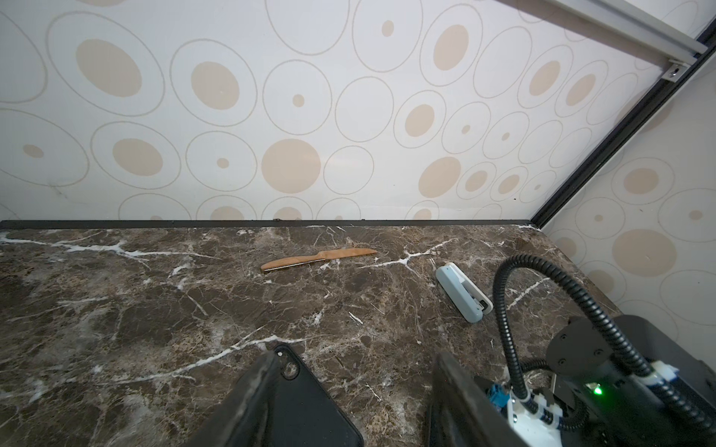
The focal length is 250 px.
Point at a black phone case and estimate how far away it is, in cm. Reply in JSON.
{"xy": [311, 422], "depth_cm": 28.3}
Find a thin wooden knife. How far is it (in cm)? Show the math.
Location: (326, 255)
Endpoints: (260, 267), (368, 248)
Apparent span = √((368 - 260)² + (267 - 248)²) = 110 px
Real span ≈ 19.8 cm
Distance from the camera = focal length · real span / apparent span = 250 · 19.8 / 110 = 45.0 cm
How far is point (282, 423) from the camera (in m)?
0.28
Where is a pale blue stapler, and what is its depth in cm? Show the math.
Location: (473, 304)
Endpoints: (452, 300), (473, 282)
Apparent span = √((473 - 452)² + (300 - 282)²) = 28 px
Real span ≈ 5.1 cm
Distance from the camera = focal length · real span / apparent span = 250 · 5.1 / 28 = 45.5 cm
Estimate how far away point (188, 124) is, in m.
0.36
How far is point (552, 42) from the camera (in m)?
0.43
